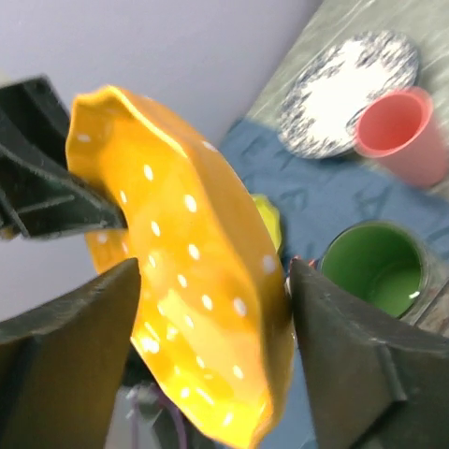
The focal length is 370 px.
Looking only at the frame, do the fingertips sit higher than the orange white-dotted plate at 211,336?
yes
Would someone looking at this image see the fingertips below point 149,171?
yes
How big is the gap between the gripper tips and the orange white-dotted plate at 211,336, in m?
0.064
